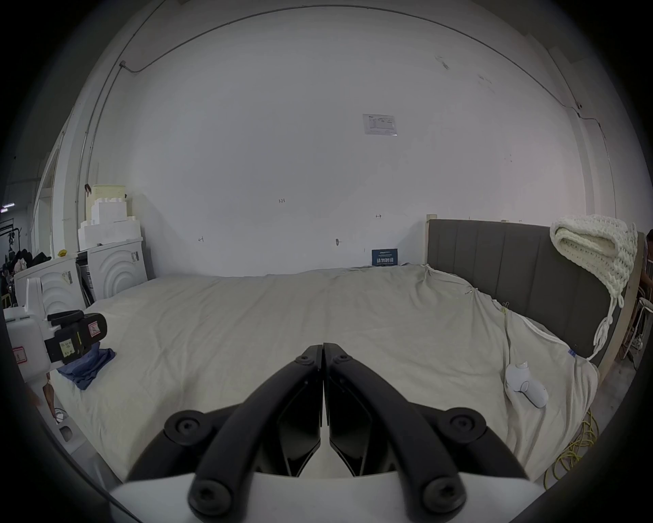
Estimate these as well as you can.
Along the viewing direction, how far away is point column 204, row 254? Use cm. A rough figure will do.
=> 124
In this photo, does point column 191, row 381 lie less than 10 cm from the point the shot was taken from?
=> No.
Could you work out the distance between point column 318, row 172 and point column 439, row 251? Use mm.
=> 867
